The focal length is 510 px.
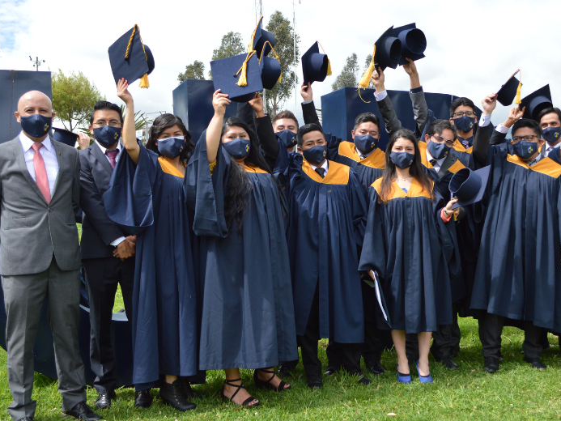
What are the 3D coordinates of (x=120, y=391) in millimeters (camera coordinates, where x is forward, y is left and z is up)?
(4548, 1396, -1582)

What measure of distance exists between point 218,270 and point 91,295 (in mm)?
1106

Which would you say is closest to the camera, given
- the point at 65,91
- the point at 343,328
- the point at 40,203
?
the point at 40,203

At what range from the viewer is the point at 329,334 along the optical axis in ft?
14.5

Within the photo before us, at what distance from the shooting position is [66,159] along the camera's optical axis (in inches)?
154

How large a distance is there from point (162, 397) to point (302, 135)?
2.53 m

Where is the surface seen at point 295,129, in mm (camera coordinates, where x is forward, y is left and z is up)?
(5243, -161, 831)

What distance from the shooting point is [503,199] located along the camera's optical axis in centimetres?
485

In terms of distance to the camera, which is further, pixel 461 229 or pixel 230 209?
pixel 461 229

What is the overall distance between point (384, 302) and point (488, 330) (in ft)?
4.04

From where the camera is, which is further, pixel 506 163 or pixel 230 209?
pixel 506 163

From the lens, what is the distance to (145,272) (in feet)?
12.9

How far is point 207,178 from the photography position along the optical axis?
152 inches

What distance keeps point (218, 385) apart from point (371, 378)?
1.39 meters

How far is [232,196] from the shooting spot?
13.2ft

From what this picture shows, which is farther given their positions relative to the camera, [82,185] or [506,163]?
[506,163]

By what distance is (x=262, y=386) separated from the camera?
178 inches

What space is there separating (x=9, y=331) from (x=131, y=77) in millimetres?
2047

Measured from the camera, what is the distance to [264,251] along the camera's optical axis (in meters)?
4.07

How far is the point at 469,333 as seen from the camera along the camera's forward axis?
6517 millimetres

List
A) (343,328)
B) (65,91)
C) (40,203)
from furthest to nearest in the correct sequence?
1. (65,91)
2. (343,328)
3. (40,203)

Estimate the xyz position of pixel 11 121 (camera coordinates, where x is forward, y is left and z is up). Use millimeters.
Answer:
(4312, 2191, 732)

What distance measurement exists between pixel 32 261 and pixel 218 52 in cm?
3155
